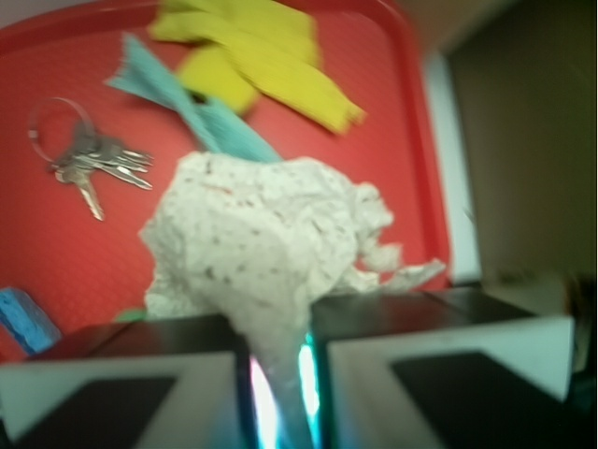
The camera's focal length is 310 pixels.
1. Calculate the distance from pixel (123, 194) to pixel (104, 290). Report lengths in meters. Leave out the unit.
0.076
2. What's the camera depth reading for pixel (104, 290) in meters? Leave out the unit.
0.231
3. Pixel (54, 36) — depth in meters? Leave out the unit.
0.220
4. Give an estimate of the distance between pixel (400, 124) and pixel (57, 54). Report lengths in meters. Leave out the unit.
0.282
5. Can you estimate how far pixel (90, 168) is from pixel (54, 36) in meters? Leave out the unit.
0.112
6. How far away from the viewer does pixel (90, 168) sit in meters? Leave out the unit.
0.227
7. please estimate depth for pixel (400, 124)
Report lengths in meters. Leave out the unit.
0.254
